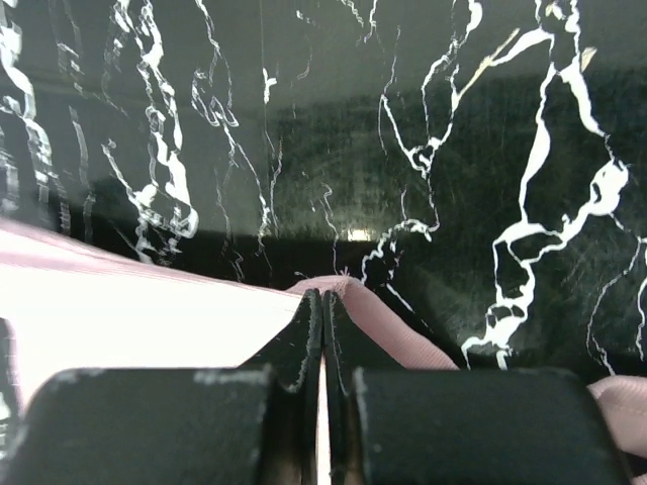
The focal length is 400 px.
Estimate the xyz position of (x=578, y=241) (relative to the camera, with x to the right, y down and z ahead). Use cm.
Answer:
(10.1, -0.2, 15.8)

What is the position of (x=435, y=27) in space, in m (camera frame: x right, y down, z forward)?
(0.045, -0.092, 0.164)

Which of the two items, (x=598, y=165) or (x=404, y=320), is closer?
(x=598, y=165)

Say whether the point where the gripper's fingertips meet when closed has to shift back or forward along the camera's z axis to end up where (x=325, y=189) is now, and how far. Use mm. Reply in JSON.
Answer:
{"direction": "forward", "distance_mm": 52}

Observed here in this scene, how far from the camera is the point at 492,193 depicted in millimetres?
168

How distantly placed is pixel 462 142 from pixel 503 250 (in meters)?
0.049

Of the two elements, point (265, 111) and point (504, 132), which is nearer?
point (504, 132)

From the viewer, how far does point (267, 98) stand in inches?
8.04

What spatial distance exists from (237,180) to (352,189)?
0.228 ft

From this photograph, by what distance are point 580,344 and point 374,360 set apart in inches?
5.05

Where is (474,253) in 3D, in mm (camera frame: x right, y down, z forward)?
(65, 3, 176)

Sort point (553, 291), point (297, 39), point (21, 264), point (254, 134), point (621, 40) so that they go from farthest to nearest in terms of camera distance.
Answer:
1. point (21, 264)
2. point (254, 134)
3. point (297, 39)
4. point (553, 291)
5. point (621, 40)

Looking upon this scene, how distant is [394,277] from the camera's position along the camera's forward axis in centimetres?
19.4

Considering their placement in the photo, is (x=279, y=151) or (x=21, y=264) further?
(x=21, y=264)

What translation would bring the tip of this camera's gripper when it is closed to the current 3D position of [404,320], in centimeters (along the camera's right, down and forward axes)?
(4.0, 1.7, 4.7)

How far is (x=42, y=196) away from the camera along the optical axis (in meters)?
0.303

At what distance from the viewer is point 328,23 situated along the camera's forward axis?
7.20 inches

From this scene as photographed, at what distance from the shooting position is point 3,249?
0.272 m

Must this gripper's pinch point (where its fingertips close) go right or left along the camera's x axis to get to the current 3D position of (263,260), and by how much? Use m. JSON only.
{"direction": "left", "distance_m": 0.035}

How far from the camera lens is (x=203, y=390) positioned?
0.033 m

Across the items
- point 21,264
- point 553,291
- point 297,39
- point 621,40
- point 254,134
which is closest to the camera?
point 621,40

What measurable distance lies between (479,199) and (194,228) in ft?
0.540

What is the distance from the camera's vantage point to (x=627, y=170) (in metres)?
0.146

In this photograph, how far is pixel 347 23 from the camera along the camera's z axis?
0.588ft

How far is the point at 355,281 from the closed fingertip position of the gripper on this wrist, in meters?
0.052

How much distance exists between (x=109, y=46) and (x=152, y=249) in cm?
12.9

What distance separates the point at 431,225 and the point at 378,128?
5.1 centimetres
